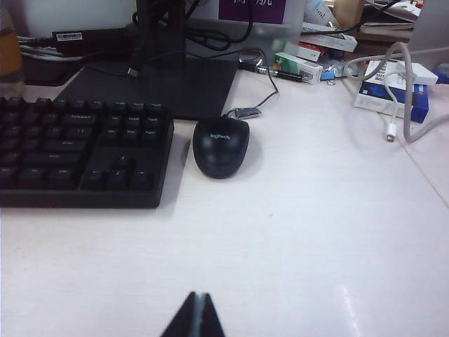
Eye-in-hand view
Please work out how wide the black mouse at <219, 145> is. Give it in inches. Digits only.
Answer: 2.3
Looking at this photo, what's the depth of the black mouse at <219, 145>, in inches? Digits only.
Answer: 12.8
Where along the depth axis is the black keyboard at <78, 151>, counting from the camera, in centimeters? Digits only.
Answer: 29.7
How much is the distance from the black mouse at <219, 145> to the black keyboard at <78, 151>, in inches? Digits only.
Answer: 5.3
